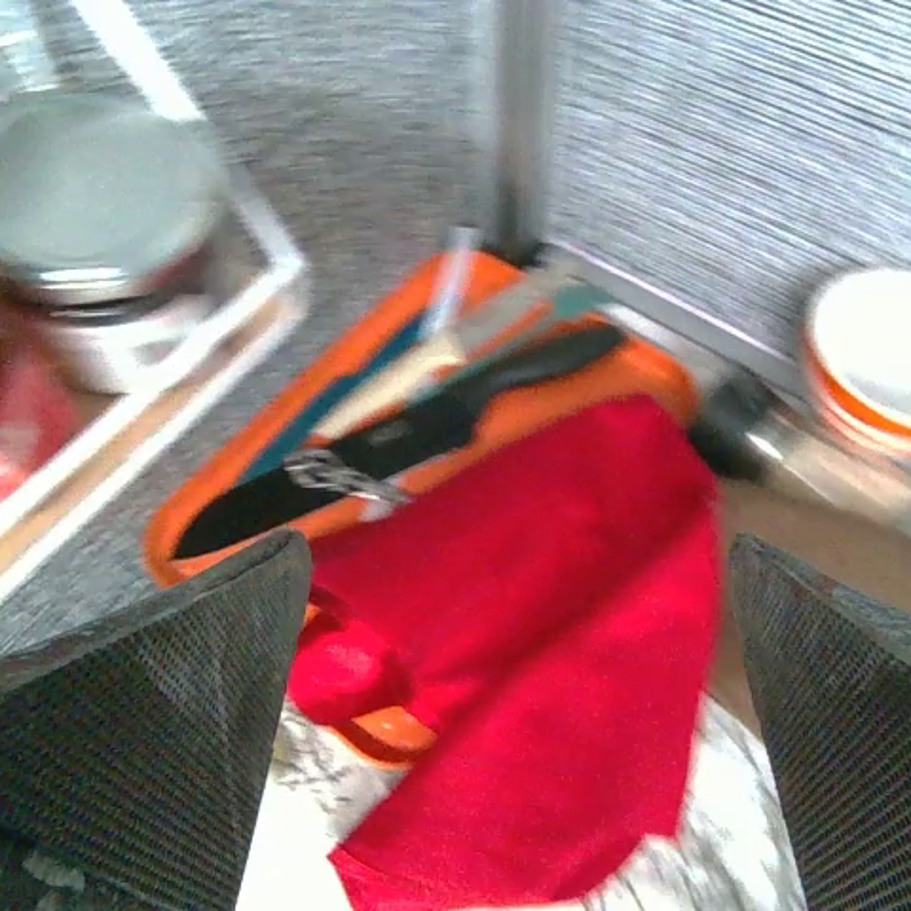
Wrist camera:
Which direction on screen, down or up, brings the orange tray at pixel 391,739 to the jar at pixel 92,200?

up

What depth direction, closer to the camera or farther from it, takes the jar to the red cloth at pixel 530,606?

farther

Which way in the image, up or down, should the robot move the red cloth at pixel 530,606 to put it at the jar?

up

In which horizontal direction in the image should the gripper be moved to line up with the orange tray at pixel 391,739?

left

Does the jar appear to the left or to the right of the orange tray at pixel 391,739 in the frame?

left

